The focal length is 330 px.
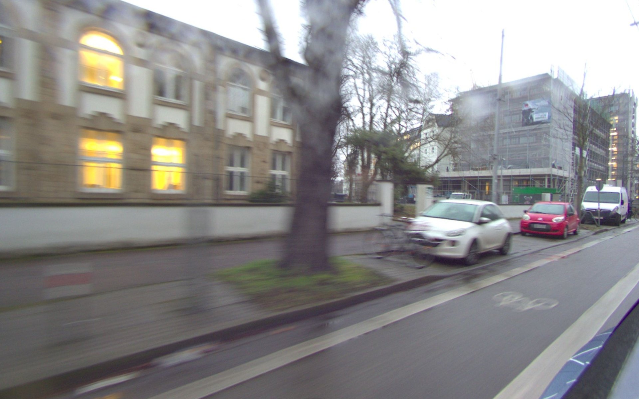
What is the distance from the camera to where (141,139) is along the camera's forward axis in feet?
42.2

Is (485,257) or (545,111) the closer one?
(485,257)

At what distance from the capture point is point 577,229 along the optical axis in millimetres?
14443

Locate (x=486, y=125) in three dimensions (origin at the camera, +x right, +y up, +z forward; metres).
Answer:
(16.90, 6.64, 32.58)

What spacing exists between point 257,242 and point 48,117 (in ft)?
28.0

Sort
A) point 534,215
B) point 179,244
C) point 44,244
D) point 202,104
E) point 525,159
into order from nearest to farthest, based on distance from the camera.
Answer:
point 202,104, point 44,244, point 179,244, point 534,215, point 525,159

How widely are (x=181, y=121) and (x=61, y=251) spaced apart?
851 cm

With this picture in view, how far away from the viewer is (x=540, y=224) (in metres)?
13.5

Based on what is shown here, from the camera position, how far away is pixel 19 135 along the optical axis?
10657mm

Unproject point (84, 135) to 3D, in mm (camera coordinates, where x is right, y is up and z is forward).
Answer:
(-8577, 2154, 12274)

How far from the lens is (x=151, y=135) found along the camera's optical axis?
518 inches

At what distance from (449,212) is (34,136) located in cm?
1348

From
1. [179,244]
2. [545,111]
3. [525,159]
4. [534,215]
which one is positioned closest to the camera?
[179,244]

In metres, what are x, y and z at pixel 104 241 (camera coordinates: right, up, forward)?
(-4.48, -0.94, 7.01)

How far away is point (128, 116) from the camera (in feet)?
41.4

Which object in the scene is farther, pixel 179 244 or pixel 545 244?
pixel 545 244

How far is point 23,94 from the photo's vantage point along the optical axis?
10.7 metres

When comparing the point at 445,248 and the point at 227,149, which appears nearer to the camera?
the point at 445,248

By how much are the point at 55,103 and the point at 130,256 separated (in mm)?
7851

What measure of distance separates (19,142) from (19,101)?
1.28 meters

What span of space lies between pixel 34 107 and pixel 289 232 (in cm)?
1088

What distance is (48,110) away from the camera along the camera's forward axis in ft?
36.2

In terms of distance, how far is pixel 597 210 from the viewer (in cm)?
2061
